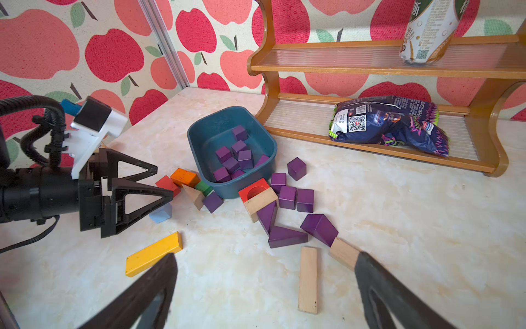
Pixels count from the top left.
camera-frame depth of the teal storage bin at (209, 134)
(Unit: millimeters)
527

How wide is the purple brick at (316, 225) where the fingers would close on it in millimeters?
35

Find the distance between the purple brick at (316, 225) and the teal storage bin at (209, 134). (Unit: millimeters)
374

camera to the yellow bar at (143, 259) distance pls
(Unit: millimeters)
317

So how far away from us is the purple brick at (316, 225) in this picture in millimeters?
294

